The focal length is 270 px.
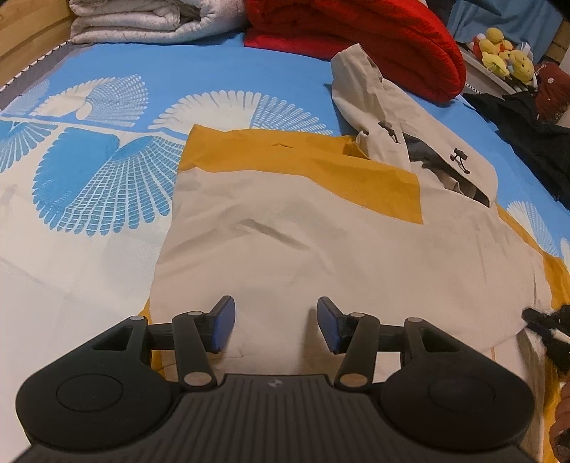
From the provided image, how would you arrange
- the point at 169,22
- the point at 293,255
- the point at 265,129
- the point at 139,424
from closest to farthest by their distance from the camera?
the point at 139,424 → the point at 293,255 → the point at 265,129 → the point at 169,22

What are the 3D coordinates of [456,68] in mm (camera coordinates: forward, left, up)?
(444, -443, 421)

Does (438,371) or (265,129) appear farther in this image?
(265,129)

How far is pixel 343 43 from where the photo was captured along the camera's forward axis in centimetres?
48.1

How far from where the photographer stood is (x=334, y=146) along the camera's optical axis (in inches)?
12.26

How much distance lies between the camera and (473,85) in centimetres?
79.2

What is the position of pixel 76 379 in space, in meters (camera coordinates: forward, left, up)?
(0.047, 0.054, -0.038)

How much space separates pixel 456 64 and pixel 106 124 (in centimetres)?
74.6

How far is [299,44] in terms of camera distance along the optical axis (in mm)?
496

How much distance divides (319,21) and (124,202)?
54.7cm

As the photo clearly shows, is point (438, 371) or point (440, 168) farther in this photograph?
point (440, 168)

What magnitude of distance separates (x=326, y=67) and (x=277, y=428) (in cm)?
62.8

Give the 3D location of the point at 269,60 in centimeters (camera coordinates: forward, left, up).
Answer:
(47.3, 2.1, 37.9)

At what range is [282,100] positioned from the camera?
389mm

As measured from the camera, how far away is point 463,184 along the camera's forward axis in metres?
0.302

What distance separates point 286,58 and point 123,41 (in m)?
0.447

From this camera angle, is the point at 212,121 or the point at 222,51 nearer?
the point at 212,121

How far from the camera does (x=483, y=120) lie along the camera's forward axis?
23.91 inches

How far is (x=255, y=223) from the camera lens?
0.624 ft

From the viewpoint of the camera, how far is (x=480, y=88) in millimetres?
785

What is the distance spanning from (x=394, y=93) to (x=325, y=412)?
50.2cm

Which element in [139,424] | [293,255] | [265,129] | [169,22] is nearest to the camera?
[139,424]

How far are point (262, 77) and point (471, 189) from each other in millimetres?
398
